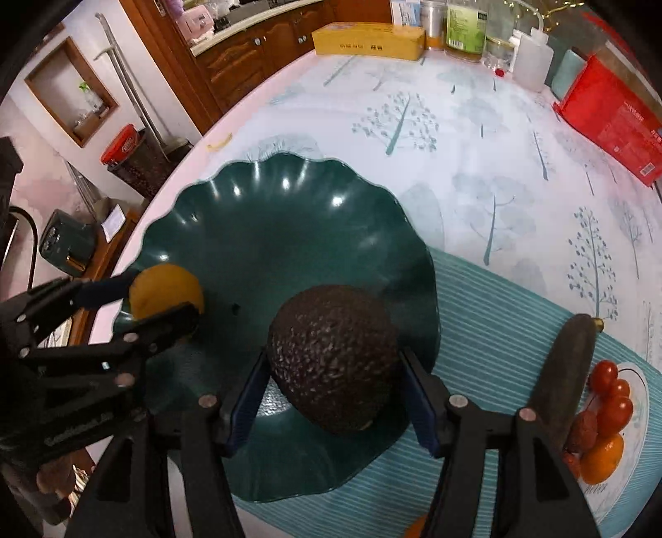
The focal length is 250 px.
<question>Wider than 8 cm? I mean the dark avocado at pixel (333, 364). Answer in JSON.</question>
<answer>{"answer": false}</answer>
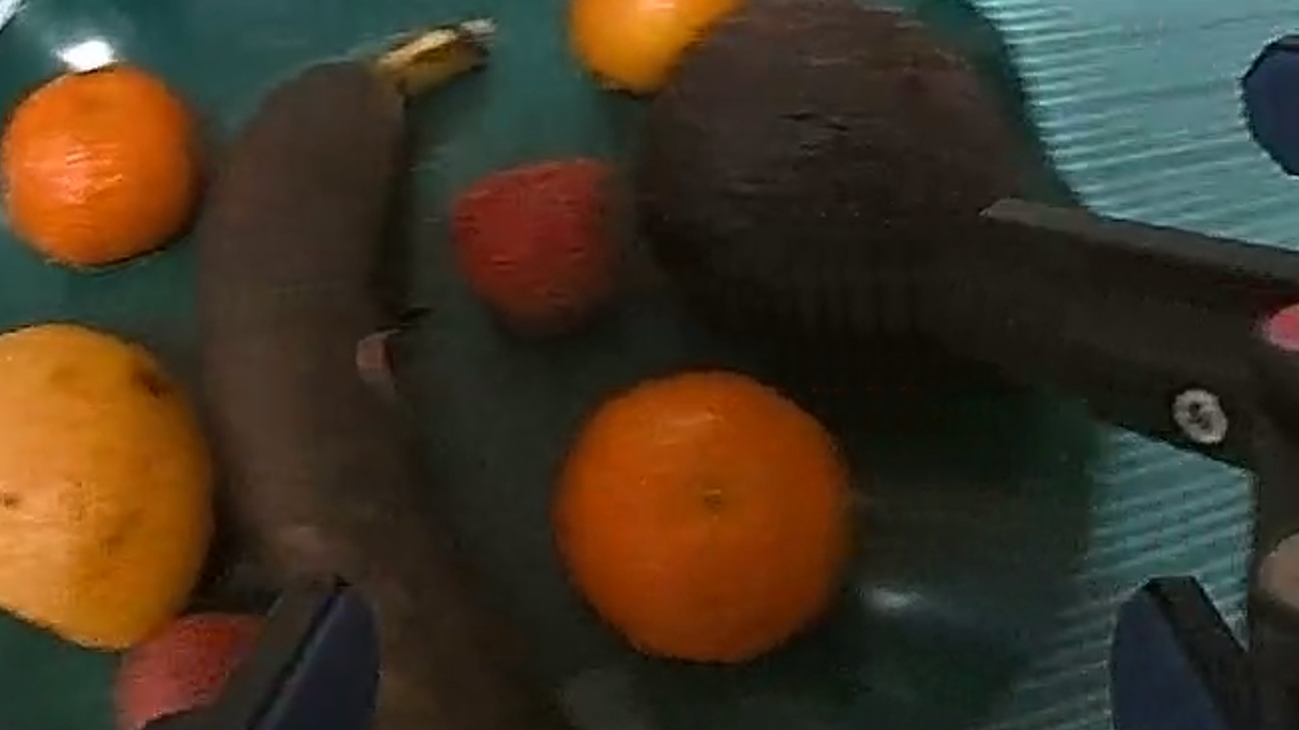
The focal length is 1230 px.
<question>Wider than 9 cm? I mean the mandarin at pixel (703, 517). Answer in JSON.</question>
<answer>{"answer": false}</answer>
